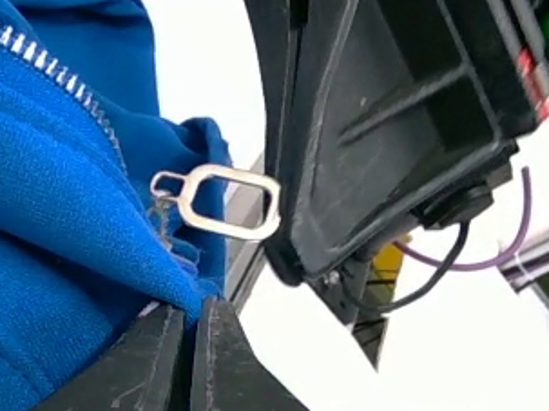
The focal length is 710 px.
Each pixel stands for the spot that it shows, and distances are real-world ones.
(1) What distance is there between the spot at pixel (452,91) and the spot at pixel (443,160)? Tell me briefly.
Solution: About 20 mm, straight-line.
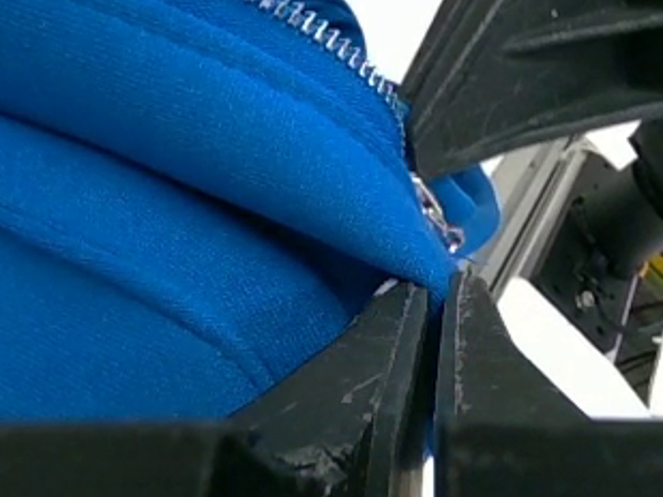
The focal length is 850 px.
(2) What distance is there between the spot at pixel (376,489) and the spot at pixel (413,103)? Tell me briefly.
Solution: About 122 mm, straight-line.
